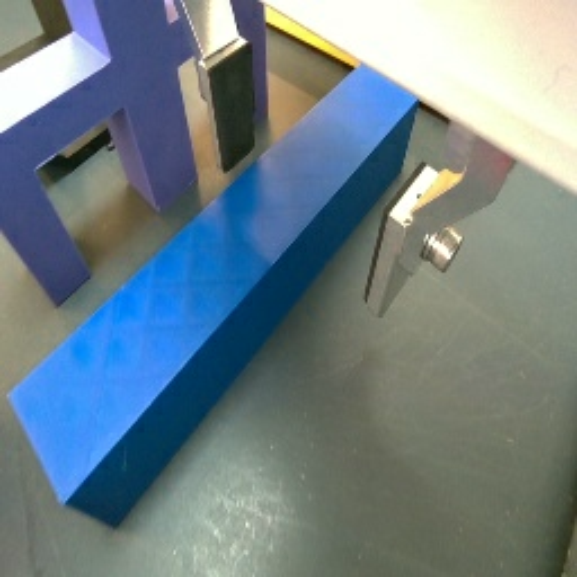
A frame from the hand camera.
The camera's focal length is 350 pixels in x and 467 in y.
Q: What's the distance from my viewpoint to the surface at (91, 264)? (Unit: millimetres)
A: roughly 183 mm
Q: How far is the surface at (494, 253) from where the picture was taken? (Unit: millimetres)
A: roughly 184 mm
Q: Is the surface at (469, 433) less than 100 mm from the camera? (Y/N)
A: N
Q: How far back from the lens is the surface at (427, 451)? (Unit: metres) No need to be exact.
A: roughly 0.14 m
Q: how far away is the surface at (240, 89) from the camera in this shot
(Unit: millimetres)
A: roughly 149 mm
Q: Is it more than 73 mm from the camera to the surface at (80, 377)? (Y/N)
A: Y
